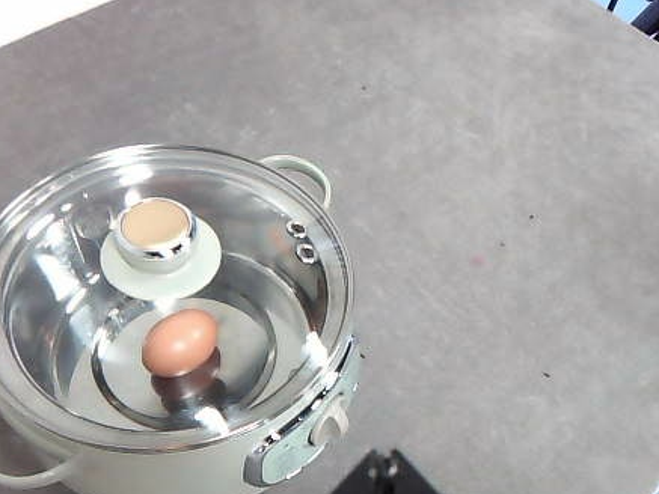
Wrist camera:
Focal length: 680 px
If this photo were rotated 180 degrees, would the lid at column 142, row 235 end up right of centre?
Yes.
If a list named the lid at column 142, row 235 as the compact one and the brown egg at column 180, row 342 as the bulky one, would the list contain an error?
Yes.
Moving sideways, through which edge could the brown egg at column 180, row 342 leave the frame after the shorter trip: right or left?
Left.
Viewing this photo on a small screen that starts at the top and scrolls down, which of the lid at column 142, row 235 or the brown egg at column 180, row 342 comes into view first?
The lid.
Sharing only one half of the picture, left or right, which half would mostly leave out the brown egg at column 180, row 342?
Right.
